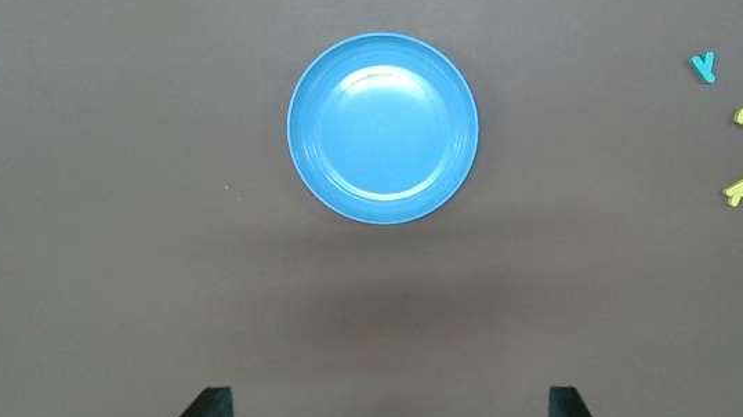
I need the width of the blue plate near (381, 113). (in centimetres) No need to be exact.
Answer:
20 cm
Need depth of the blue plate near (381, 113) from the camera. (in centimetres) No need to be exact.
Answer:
57 cm
